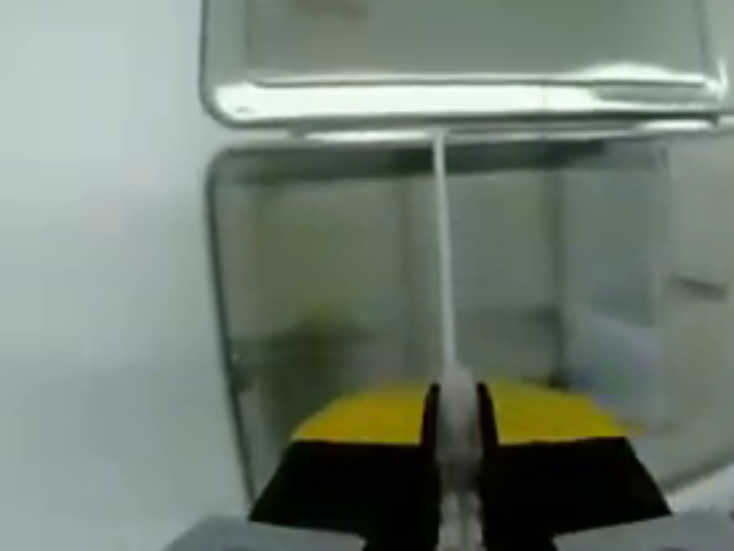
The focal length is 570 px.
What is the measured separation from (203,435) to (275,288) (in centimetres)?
5.6

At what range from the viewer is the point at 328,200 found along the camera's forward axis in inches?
6.55

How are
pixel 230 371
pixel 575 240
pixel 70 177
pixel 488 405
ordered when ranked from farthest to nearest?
1. pixel 575 240
2. pixel 70 177
3. pixel 230 371
4. pixel 488 405

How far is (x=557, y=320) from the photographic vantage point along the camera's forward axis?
0.187m

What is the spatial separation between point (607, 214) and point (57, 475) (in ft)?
0.702

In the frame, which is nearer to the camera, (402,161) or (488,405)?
(488,405)

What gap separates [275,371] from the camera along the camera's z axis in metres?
0.174

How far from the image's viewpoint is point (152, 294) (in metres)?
0.164

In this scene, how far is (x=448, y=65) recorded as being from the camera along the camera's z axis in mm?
138

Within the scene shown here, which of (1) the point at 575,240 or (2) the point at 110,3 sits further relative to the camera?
(1) the point at 575,240

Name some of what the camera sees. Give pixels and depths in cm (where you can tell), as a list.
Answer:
- thin white plastic divider (442, 280): 17.6 cm
- clear plastic compartment box (690, 294)

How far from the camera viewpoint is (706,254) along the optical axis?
6.88 inches

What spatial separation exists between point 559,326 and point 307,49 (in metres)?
0.124

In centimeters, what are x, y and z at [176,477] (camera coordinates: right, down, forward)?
(-6.5, 7.1, 17.6)

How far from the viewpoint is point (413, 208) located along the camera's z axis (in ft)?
0.563

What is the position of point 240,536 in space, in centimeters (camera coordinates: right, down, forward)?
(-1.7, 3.5, 6.8)

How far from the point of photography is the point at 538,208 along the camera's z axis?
179mm
